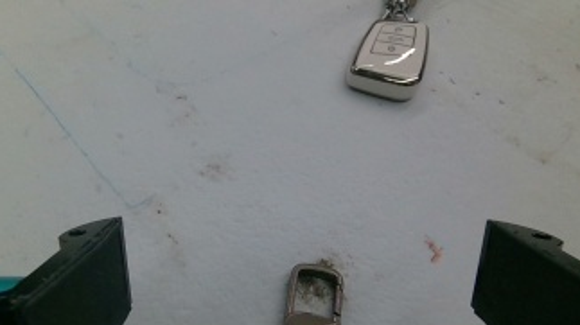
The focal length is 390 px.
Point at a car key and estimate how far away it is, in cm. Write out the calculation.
Location: (385, 74)
Edges: (367, 36), (425, 65)
Apparent size = sqrt((425 - 367)^2 + (65 - 36)^2) = 65 px
Physical size ≈ 3.9 cm
Depth = focal length * physical size / apparent size = 390 * 3.9 / 65 = 23.4 cm
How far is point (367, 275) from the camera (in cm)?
16.3
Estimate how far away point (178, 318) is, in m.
0.149
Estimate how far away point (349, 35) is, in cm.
25.8
